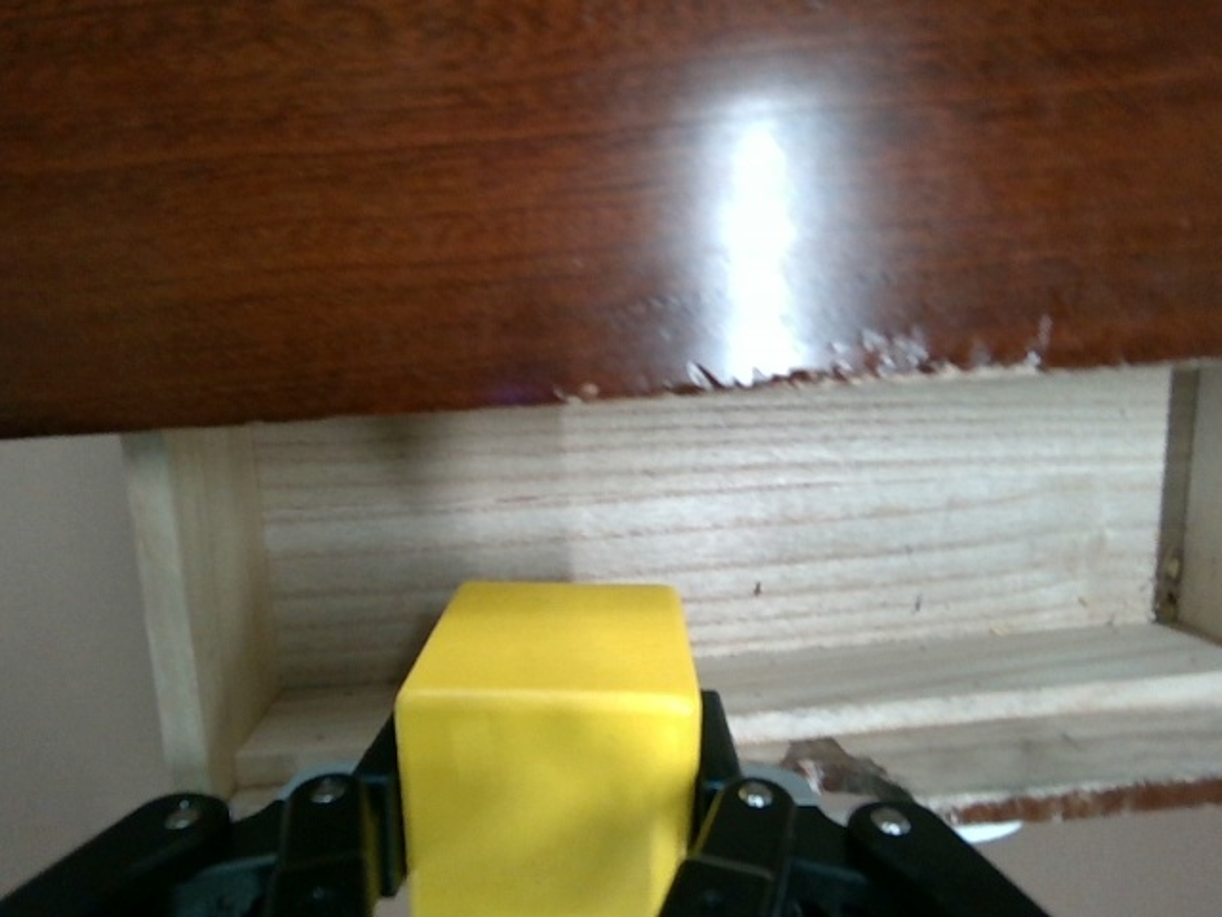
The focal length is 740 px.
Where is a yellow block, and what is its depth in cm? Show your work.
Position in the image: (548, 702)
Edge pixels: (400, 749), (697, 749)
Span in the image = 697 − 400 = 297 px
Real span ≈ 5.0 cm
Distance = focal length × real span / span in the image = 740 × 5.0 / 297 = 12.5 cm
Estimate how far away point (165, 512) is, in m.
0.171
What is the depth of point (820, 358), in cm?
14.1
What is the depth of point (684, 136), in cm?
13.6
